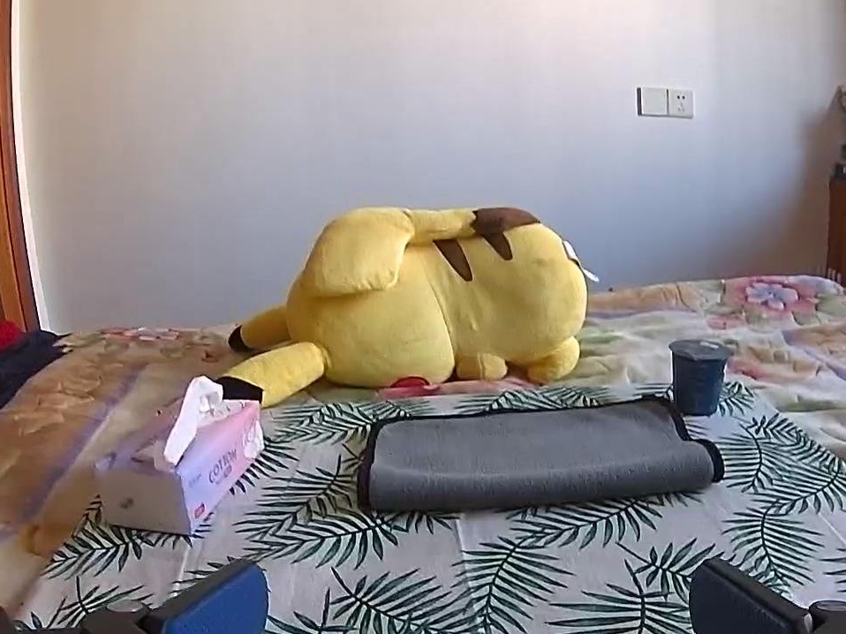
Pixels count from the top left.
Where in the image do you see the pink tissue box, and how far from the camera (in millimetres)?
(182, 469), 453mm
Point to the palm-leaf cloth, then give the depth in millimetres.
(478, 597), 401mm
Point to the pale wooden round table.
Pale wooden round table not visible.
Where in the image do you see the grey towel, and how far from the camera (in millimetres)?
(535, 460), 561mm
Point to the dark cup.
(698, 376)
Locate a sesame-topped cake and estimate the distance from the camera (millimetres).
Sesame-topped cake not found.
